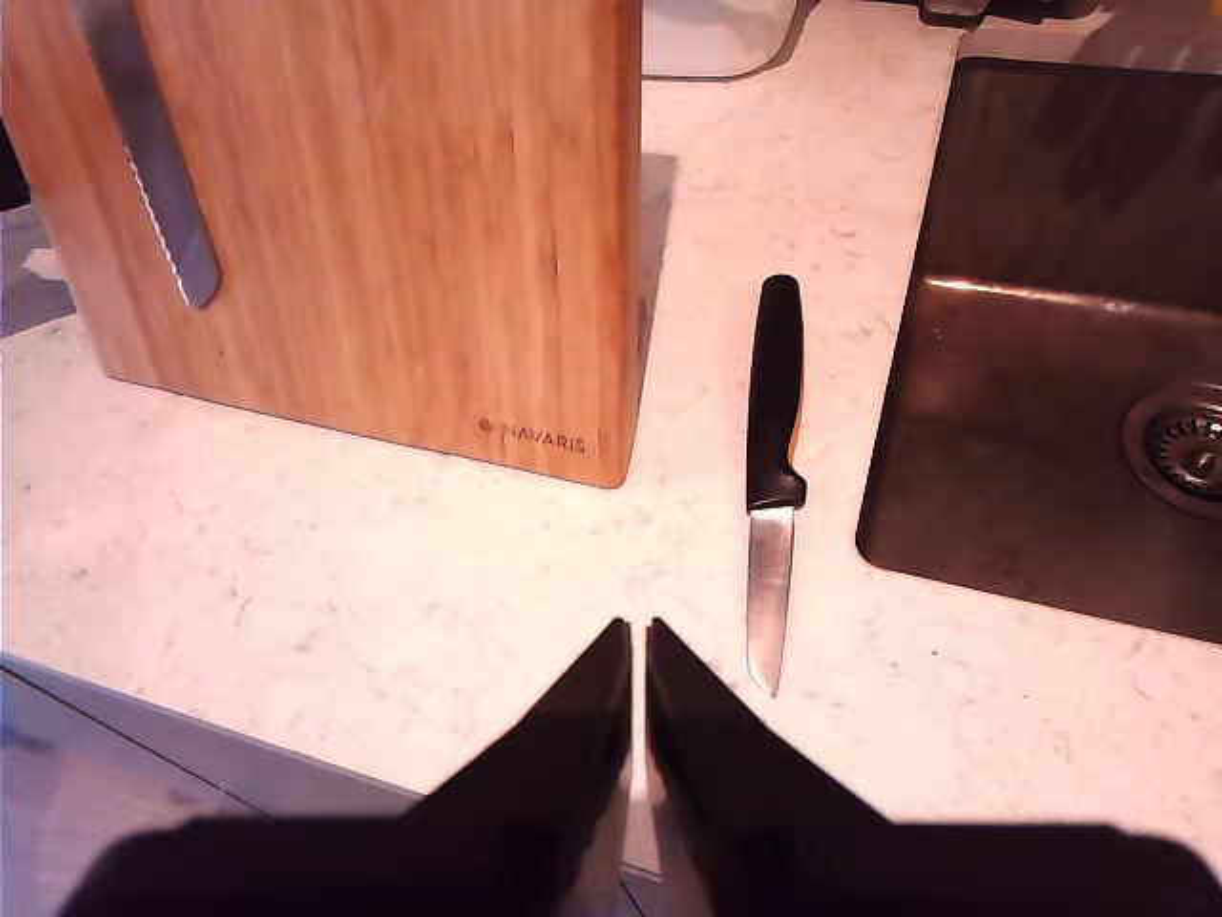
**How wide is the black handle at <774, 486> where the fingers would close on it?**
I'd estimate 21 mm.

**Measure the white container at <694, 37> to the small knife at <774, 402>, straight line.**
approx 265 mm

